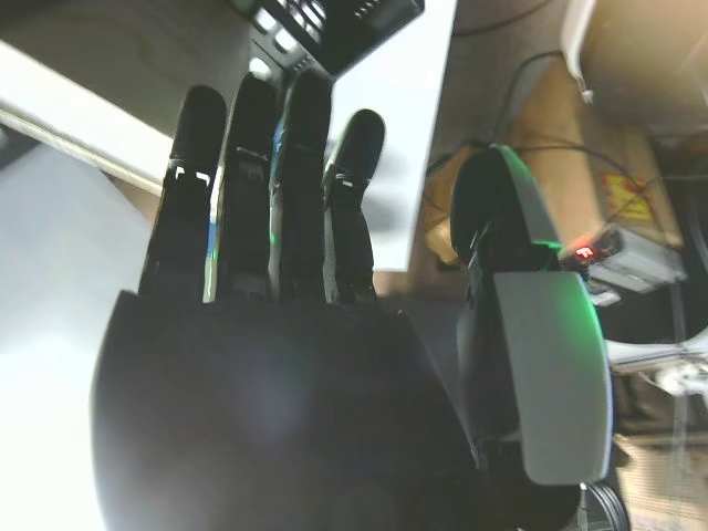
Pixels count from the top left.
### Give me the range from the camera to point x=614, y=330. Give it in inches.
31.8in

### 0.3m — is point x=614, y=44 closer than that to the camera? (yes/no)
No

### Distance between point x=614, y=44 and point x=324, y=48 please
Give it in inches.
24.2in

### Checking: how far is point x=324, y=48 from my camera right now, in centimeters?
26.8cm

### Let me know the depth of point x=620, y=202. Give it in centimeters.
61.7cm

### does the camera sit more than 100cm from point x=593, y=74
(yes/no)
No

